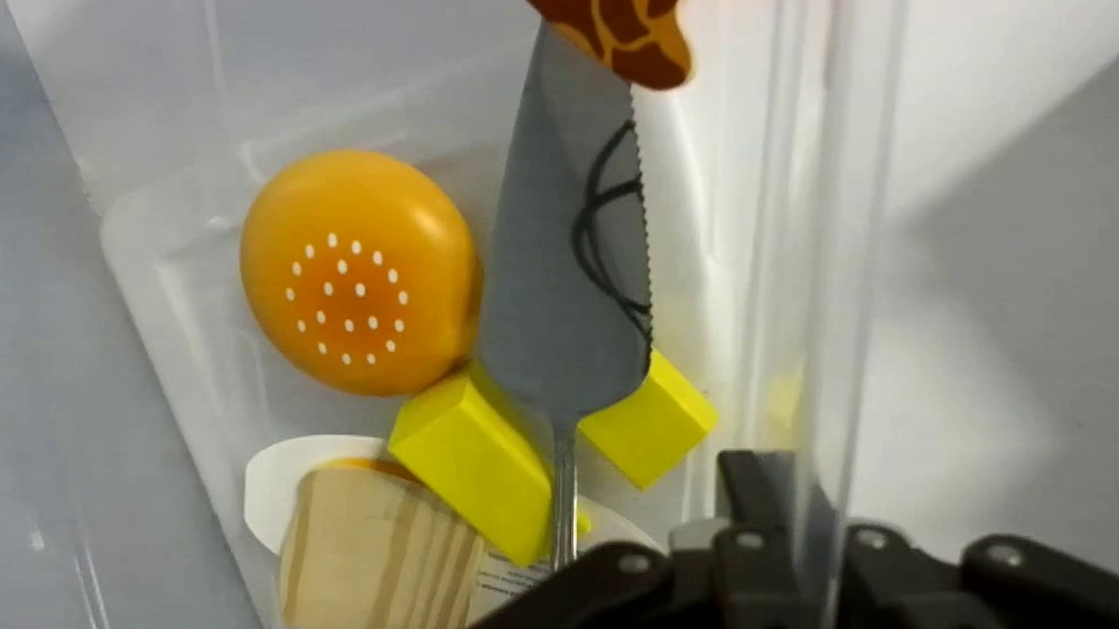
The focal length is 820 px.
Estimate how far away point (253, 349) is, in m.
0.29
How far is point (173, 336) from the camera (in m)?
0.29
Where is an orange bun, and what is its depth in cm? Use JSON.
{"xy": [361, 272], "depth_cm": 22.3}
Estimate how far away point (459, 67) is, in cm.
24.1
